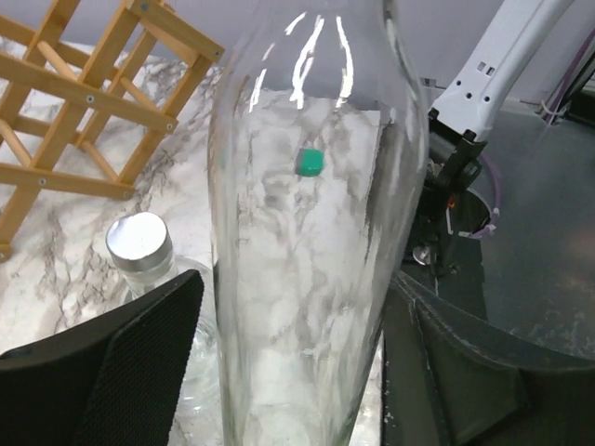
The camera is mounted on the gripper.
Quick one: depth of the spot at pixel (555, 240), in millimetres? about 550 millimetres
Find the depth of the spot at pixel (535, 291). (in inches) about 19.5 inches
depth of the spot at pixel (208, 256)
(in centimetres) about 48.9 centimetres
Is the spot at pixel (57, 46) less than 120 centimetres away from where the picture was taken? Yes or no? yes
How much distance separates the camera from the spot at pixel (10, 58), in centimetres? about 33.9 centimetres
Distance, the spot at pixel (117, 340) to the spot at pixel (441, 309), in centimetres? about 7.6 centimetres
